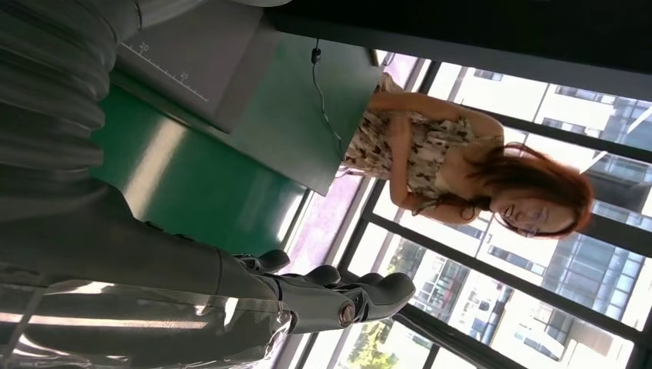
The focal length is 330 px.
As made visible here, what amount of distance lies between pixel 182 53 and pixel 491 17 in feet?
0.913

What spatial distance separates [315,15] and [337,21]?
0.029 m

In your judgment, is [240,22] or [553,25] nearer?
[553,25]

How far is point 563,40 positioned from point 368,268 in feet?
7.543

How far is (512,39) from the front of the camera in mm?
266

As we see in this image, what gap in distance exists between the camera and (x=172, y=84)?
1.039 ft

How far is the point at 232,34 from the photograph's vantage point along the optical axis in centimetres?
34.9

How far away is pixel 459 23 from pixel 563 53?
8.7 cm

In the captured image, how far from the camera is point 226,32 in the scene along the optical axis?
0.342 metres

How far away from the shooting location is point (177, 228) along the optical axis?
45.7 centimetres

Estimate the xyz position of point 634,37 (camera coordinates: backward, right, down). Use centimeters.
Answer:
(-22.6, 21.2, -10.4)

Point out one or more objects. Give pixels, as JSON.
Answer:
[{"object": "person", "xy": [460, 168]}]

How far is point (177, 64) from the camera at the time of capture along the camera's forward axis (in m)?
0.312

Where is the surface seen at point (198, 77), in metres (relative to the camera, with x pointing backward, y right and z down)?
(-0.336, -0.128, -0.114)

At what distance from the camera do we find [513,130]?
7.377 ft

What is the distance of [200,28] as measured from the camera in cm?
31.6
